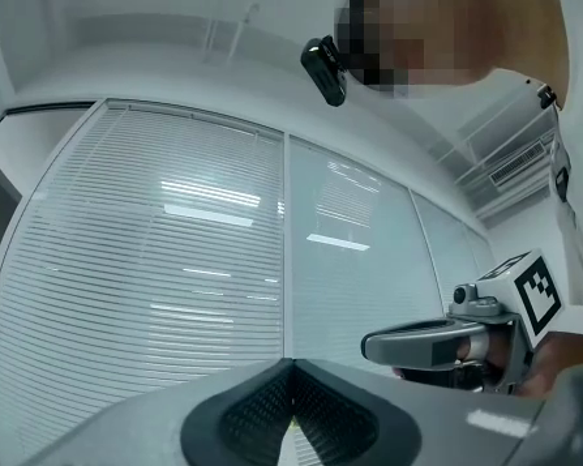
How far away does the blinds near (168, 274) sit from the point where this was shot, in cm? 57.2 cm.
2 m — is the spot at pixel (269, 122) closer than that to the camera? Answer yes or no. Yes.
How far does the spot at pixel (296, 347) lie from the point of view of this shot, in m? 0.599 m.
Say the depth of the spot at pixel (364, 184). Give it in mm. 1238 mm.
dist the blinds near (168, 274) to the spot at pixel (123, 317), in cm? 20.0 cm.
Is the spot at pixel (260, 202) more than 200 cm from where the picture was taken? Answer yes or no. No.
